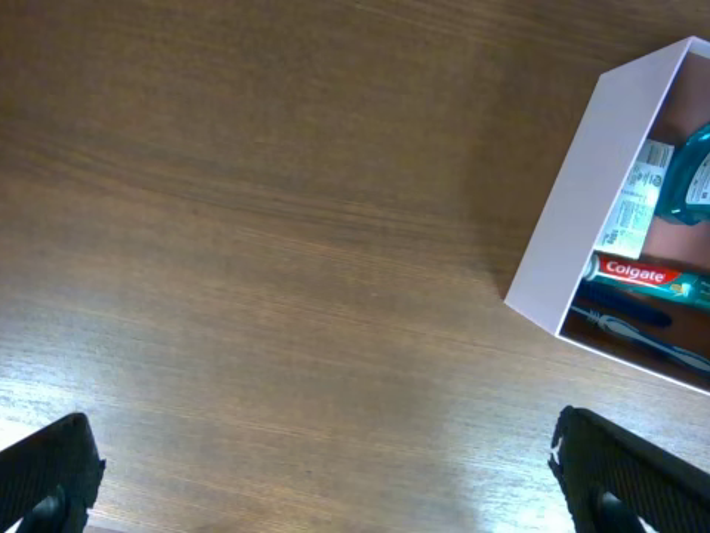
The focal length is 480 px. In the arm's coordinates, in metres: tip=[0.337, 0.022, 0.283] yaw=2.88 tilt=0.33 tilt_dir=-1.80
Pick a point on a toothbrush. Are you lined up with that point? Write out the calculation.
Toothbrush: pixel (613, 324)
Where the gripper would land: (335, 263)
Error right in the picture ≈ 0.227 m
Error up in the picture ≈ -0.048 m
Picture right, in the arm's axes = (cos(yaw), sin(yaw)) = (cos(2.88), sin(2.88)) = (-0.966, 0.259)
Picture up, in the arm's axes = (-sin(yaw), cos(yaw)) = (-0.259, -0.966)
Move = error right · picture right + error up · picture up = 0.227 · (-0.966, 0.259) + (-0.048) · (-0.259, -0.966) = (-0.207, 0.105) m
Target = tip + move = (0.337, 0.022) + (-0.207, 0.105) = (0.130, 0.127) m
Length of the move = √((-0.207)² + 0.105²) = 0.232 m
Lined up (within 0.02 m)? 0.232 ≥ 0.02, so no
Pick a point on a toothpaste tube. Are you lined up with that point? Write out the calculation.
Toothpaste tube: pixel (704, 290)
Where the gripper would land: (335, 263)
Error right in the picture ≈ 0.289 m
Error up in the picture ≈ -0.016 m
Picture right, in the arm's axes = (cos(yaw), sin(yaw)) = (cos(2.88), sin(2.88)) = (-0.966, 0.259)
Picture up, in the arm's axes = (-sin(yaw), cos(yaw)) = (-0.259, -0.966)
Move = error right · picture right + error up · picture up = 0.289 · (-0.966, 0.259) + (-0.016) · (-0.259, -0.966) = (-0.275, 0.090) m
Target = tip + move = (0.337, 0.022) + (-0.275, 0.090) = (0.062, 0.112) m
Length of the move = √((-0.275)² + 0.090²) = 0.289 m
Lined up (within 0.02 m)? 0.289 ≥ 0.02, so no
